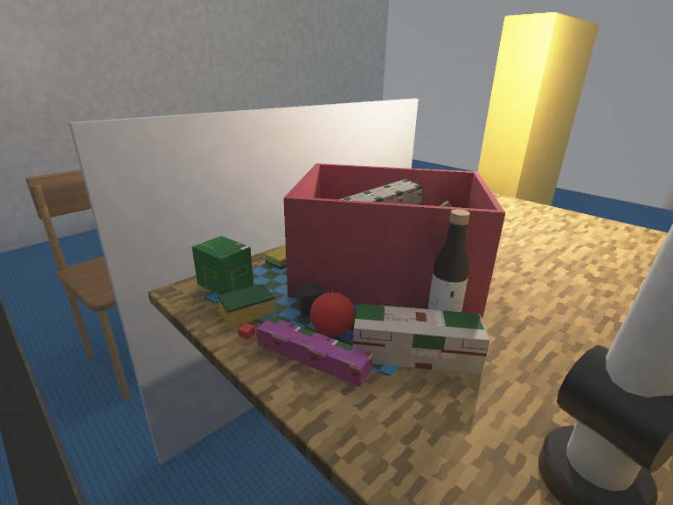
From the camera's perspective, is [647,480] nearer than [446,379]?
Yes

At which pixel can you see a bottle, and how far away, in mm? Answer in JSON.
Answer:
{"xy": [451, 266], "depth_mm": 666}

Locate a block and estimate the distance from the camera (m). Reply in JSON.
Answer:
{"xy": [246, 331], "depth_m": 0.703}

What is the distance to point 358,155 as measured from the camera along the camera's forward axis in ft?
5.088

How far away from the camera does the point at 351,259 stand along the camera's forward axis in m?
0.775

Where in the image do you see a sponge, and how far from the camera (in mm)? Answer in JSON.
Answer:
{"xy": [246, 305], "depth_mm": 735}

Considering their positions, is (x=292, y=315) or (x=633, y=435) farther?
(x=292, y=315)

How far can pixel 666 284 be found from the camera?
1.191ft

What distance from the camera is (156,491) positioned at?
1258 millimetres

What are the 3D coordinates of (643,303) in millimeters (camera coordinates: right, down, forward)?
(297, 50, 382)

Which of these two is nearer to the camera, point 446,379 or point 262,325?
point 446,379

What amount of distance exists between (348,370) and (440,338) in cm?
15.3

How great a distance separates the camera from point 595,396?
404 mm

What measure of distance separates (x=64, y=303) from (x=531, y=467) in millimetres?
2499

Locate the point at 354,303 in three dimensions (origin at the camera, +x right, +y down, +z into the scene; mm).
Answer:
(37, 107, 817)

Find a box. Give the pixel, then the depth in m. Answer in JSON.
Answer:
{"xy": [223, 265], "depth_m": 0.797}

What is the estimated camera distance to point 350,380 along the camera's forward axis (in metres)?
0.611

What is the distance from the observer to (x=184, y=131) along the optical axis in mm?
1042

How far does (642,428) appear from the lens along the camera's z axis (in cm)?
37.0

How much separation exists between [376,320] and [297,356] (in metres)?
0.144

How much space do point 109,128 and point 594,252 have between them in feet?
4.190
